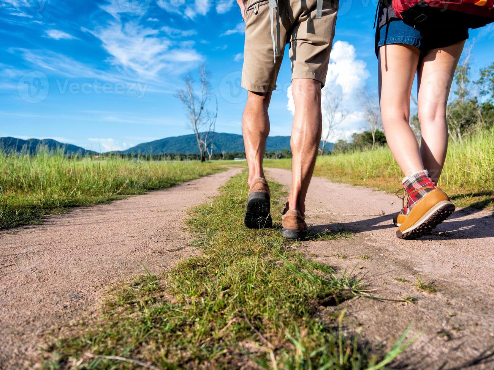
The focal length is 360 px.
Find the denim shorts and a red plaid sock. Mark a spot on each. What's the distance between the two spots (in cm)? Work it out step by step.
Denim shorts: pixel (418, 36), depth ~ 133.2 cm
Red plaid sock: pixel (416, 185), depth ~ 123.7 cm
Offset in the image plane ~ 55.2 cm
Depth offset = 133.2 - 123.7 = 9.5 cm
Distance = sqrt(offset in the image plane**2 + depth offset**2) = sqrt(55.2**2 + 9.5**2) = 56.0 cm
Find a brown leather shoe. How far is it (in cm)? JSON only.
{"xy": [425, 215], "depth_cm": 117.7}
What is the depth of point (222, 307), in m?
0.773
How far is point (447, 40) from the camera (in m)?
1.383
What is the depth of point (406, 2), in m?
1.239
